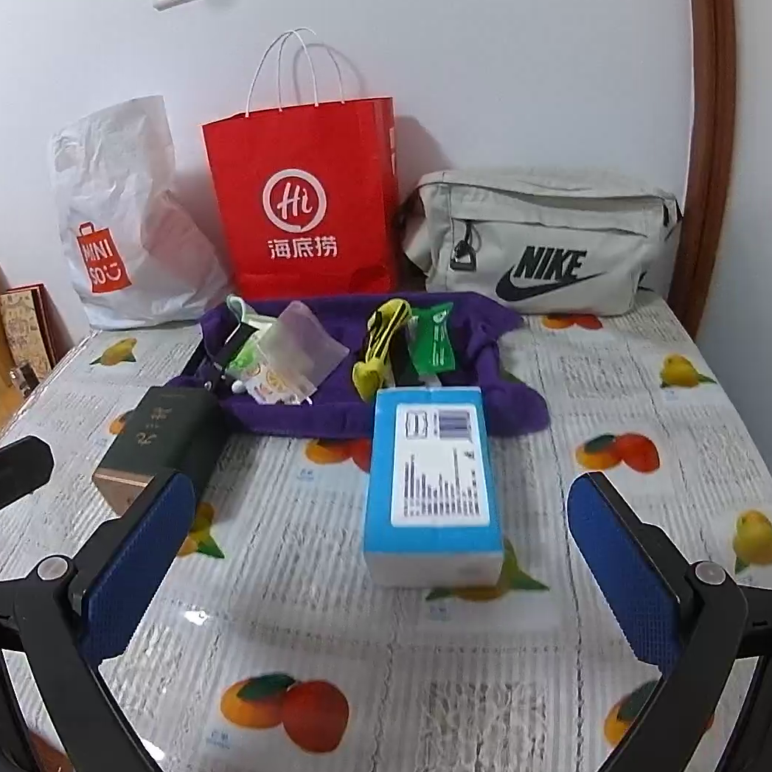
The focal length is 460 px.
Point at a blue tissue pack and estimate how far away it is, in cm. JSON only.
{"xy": [436, 485], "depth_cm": 29.7}
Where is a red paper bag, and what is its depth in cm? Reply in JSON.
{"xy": [303, 205], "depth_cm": 55.0}
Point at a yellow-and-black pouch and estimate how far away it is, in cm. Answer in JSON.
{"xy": [384, 345], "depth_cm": 41.7}
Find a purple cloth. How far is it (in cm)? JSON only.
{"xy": [476, 374], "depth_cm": 44.7}
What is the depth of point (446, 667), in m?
0.236
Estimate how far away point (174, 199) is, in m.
0.564
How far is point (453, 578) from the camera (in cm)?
27.6
